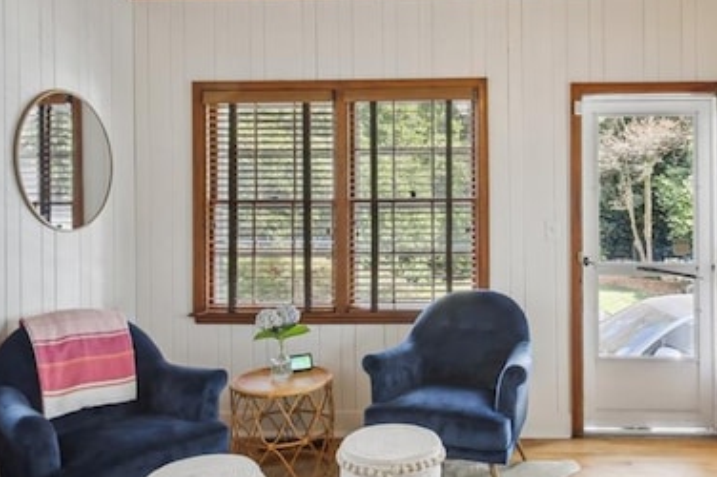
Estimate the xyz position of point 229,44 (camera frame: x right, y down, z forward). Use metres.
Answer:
(-0.76, -1.19, 3.53)

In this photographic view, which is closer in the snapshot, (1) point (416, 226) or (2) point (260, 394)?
(2) point (260, 394)

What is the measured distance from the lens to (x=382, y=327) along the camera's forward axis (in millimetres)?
3415

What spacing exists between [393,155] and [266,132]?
80cm

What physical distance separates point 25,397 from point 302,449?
138cm

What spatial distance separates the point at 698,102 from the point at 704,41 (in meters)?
0.36

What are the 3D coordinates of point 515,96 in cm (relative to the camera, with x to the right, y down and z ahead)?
(95, -85, 320)

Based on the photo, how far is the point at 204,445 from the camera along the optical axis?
2.53 meters

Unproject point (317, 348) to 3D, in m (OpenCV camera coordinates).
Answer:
(-0.22, 0.66, 3.48)

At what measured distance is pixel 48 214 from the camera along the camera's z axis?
9.81ft

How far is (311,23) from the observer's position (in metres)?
3.43

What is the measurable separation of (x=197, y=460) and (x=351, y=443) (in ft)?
1.81

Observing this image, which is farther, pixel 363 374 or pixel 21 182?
pixel 363 374

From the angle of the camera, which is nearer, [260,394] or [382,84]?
[260,394]

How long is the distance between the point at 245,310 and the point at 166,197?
84cm

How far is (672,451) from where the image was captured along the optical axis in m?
2.93

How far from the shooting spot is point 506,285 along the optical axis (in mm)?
3264

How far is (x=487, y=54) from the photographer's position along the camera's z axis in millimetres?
3227

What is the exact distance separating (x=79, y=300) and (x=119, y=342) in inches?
19.6

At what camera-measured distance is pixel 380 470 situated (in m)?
2.06

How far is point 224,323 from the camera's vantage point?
360 centimetres
